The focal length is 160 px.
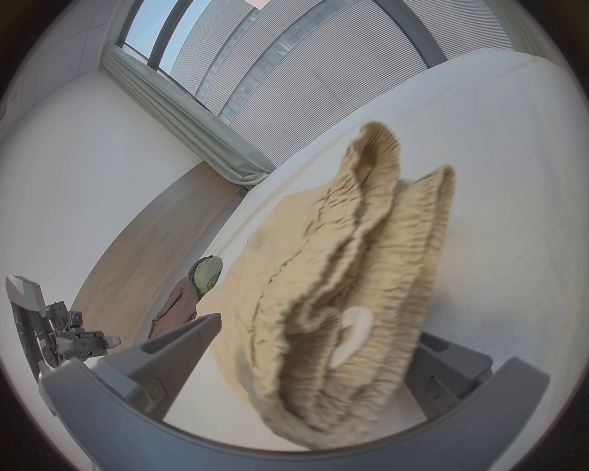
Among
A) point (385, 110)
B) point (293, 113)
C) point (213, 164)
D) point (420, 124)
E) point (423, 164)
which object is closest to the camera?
point (423, 164)

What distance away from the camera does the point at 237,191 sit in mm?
1217

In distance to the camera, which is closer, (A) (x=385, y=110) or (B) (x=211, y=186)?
(A) (x=385, y=110)

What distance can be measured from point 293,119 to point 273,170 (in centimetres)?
40.2

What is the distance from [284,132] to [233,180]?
52.4 centimetres

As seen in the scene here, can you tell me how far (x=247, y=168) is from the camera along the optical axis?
1117 millimetres

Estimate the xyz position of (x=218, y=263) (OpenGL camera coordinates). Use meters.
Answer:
(-0.215, -0.077, -0.428)

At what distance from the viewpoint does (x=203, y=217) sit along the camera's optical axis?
0.985 metres

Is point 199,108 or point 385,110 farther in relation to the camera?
point 199,108

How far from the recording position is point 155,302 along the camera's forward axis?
0.639 m

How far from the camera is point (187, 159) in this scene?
3.410 feet

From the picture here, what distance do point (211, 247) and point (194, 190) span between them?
544mm

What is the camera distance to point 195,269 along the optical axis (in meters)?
0.460

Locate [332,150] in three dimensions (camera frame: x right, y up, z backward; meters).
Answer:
(0.105, 0.231, -0.388)

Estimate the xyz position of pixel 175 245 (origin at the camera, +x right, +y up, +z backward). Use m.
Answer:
(-0.703, -0.051, -0.816)

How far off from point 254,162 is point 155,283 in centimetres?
101.7

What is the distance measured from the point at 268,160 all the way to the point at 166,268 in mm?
1002

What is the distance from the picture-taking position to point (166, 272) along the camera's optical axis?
73.3cm

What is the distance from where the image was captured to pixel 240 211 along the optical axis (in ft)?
2.890

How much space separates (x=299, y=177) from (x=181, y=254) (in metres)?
0.835

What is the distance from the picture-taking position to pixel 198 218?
96.0 centimetres

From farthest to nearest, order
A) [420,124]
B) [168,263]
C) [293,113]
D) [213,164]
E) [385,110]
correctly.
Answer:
[213,164] → [293,113] → [168,263] → [385,110] → [420,124]

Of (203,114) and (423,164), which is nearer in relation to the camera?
(423,164)
